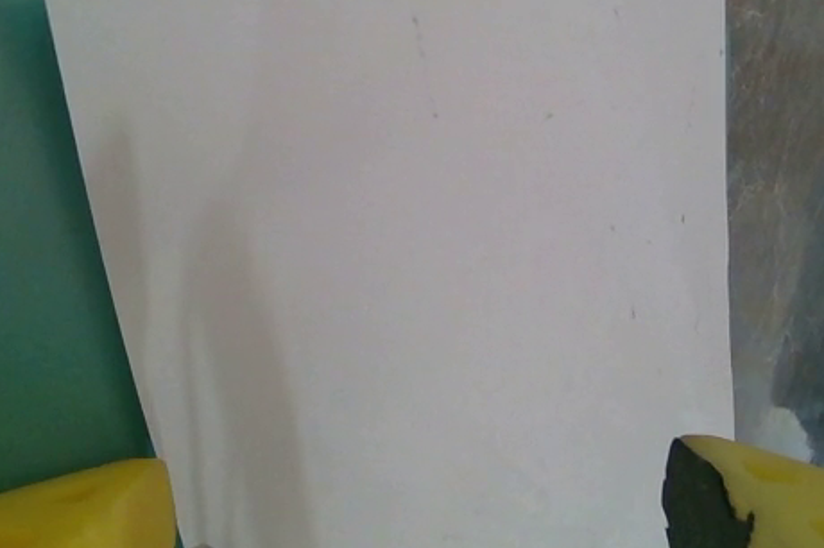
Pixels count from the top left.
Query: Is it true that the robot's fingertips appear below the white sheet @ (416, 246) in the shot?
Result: yes
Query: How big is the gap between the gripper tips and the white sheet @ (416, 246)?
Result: 0.049 metres
